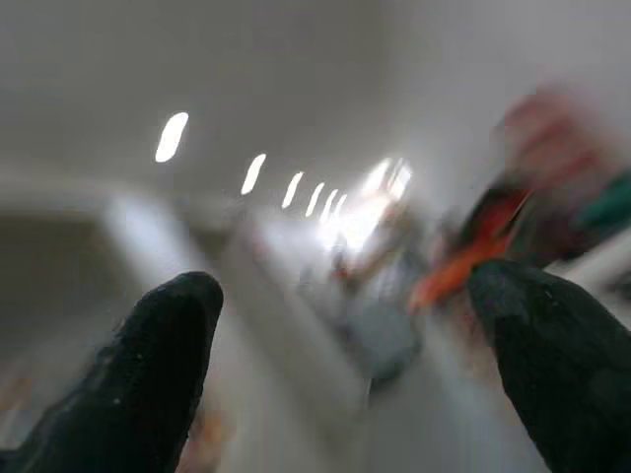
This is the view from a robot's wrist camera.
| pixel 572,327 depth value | 6.8 cm |
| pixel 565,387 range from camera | 6.6 cm |
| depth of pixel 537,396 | 7.2 cm |
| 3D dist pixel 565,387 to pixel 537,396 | 0.7 cm |
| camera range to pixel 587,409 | 6.3 cm |
